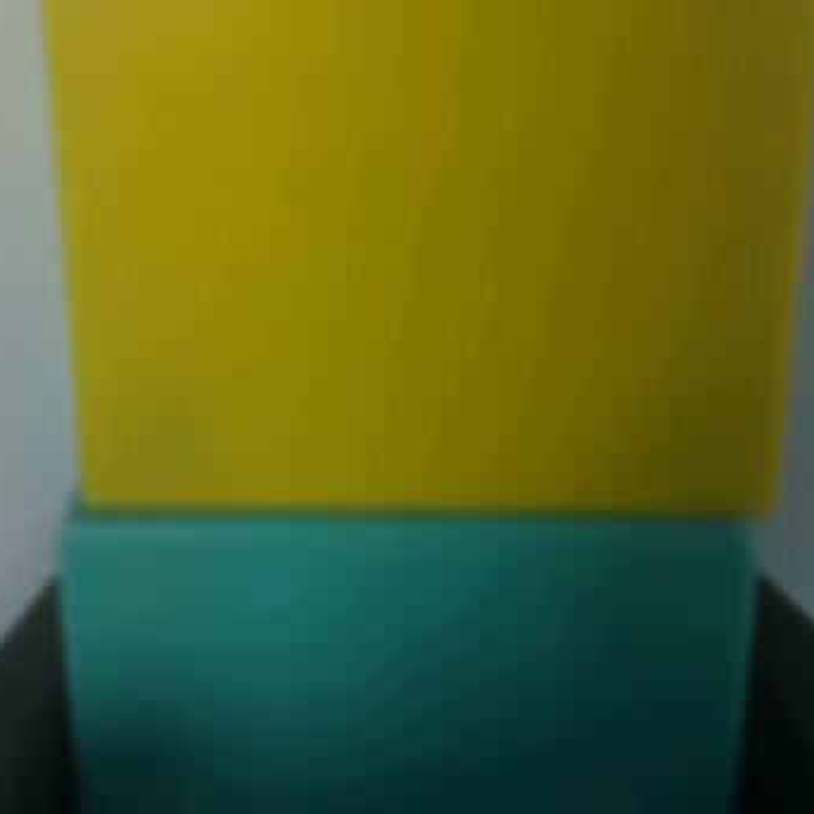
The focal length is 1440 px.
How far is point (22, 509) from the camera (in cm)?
12.6
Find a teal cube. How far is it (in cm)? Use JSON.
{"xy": [411, 663], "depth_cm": 8.9}
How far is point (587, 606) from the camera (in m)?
0.088
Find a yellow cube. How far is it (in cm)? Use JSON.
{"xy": [433, 138], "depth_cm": 8.0}
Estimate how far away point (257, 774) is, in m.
0.091
